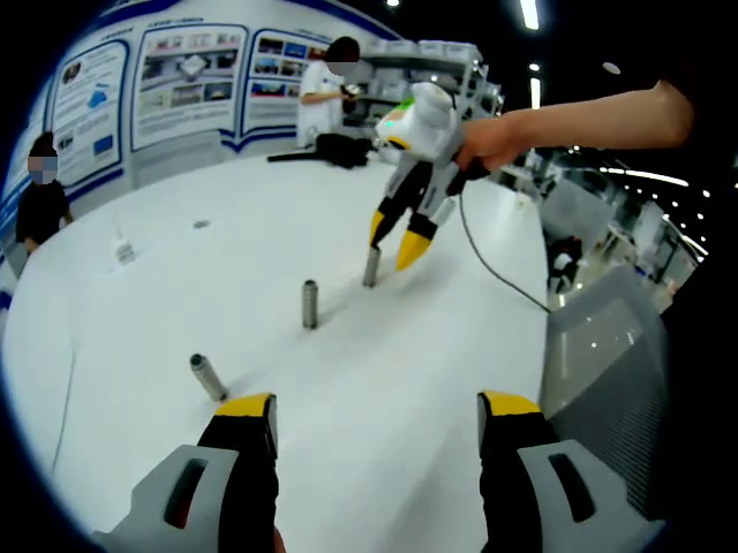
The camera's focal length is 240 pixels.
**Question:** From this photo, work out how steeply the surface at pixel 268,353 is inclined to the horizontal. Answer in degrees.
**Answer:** 0°

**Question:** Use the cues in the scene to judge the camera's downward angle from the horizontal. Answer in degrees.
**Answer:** 36°

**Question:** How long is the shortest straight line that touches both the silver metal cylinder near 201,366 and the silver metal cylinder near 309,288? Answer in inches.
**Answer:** 4.1 inches

